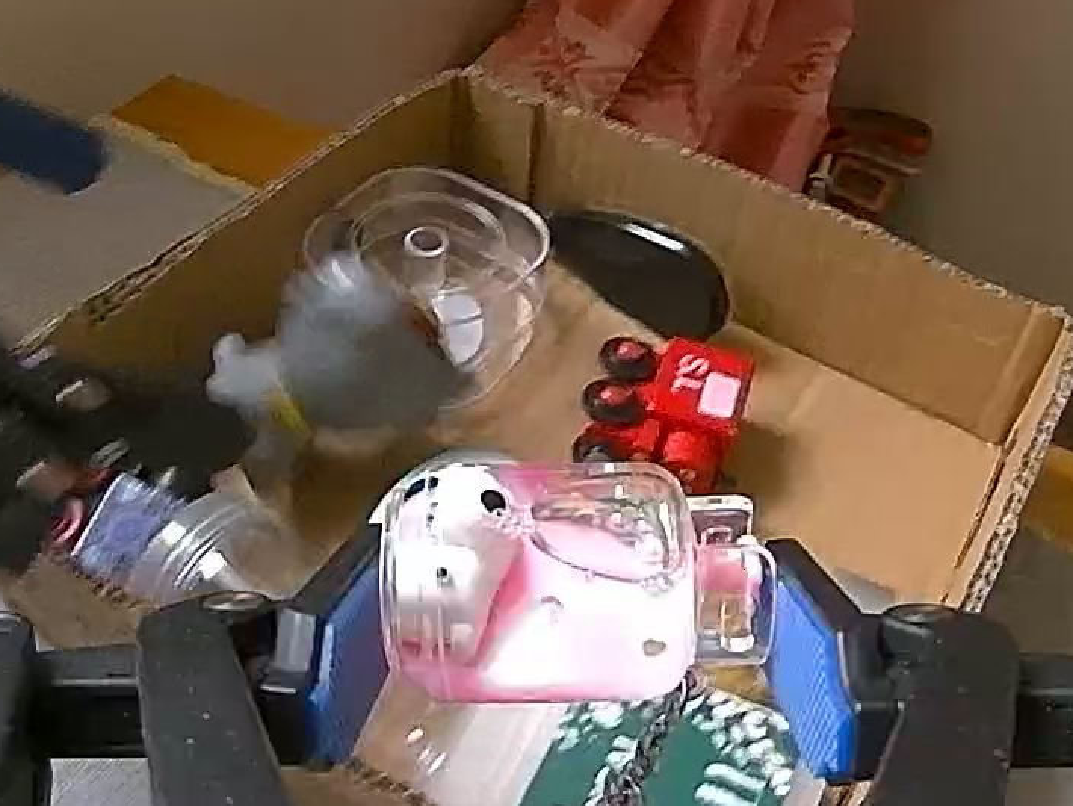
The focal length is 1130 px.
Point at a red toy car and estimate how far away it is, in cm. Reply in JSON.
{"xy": [674, 409], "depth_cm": 33.9}
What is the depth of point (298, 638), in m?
0.100
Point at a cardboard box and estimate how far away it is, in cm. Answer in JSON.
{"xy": [909, 389], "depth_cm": 38.8}
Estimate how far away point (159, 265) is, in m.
0.324
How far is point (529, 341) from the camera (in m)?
0.385
